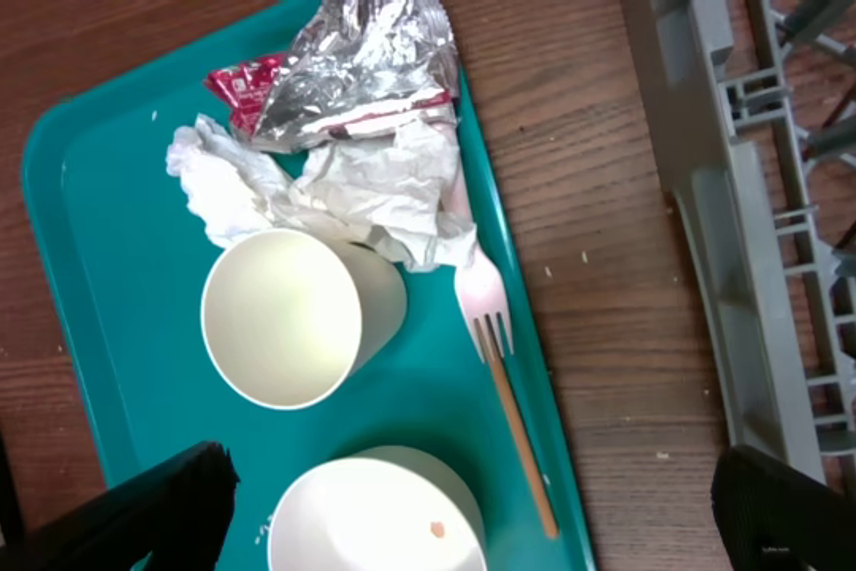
- Suppose someone at the camera is told the thin yellow-handled white fork at <501, 381> is leftward of the white cup at <295, 324>. Were they told the truth?
- no
- If the two objects switched spots, which would shift left in the camera's view, the white cup at <295, 324> or the thin yellow-handled white fork at <501, 381>?
- the thin yellow-handled white fork
